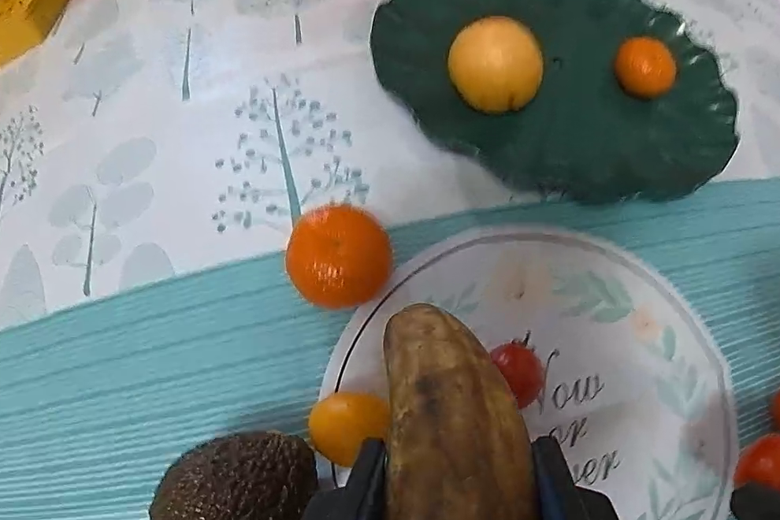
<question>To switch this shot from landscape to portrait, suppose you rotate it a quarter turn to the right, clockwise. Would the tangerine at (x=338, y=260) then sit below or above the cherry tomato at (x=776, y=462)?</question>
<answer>above</answer>
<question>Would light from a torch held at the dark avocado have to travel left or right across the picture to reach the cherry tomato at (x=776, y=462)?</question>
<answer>right</answer>
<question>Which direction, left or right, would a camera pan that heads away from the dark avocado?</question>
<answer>right</answer>
